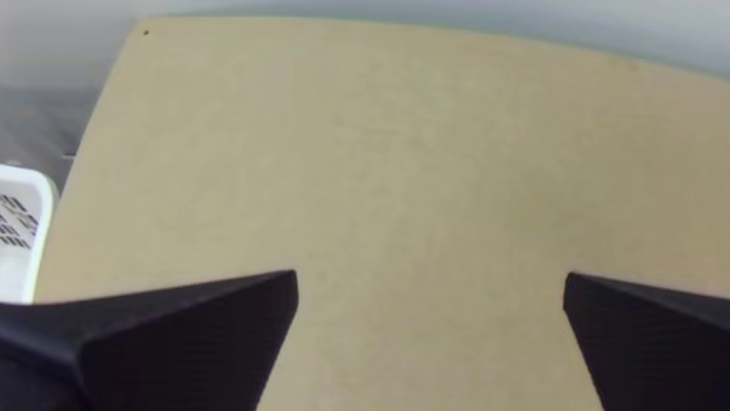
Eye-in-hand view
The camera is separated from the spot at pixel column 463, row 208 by thirty-eight centimetres.
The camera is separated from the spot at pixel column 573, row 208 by thirty-eight centimetres.
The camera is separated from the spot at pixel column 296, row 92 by forty-three centimetres.
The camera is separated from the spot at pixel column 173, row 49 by forty-six centimetres.
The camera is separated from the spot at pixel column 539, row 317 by thirty-four centimetres.
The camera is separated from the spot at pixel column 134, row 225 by thirty-eight centimetres.
